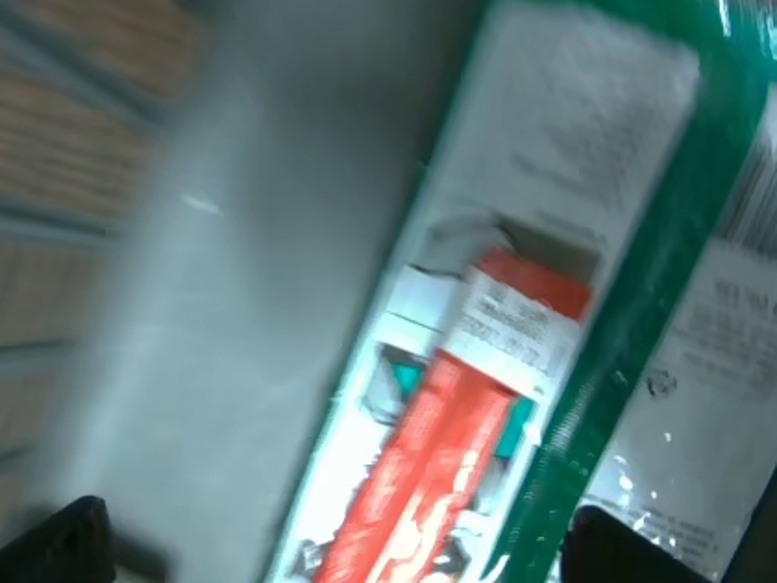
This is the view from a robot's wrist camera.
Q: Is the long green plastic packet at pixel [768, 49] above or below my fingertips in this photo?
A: Above
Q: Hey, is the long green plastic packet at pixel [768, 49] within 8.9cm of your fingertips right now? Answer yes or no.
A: No
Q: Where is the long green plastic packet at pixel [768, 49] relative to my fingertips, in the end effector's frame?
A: 12.0cm right; 6.8cm up; 11.5cm forward
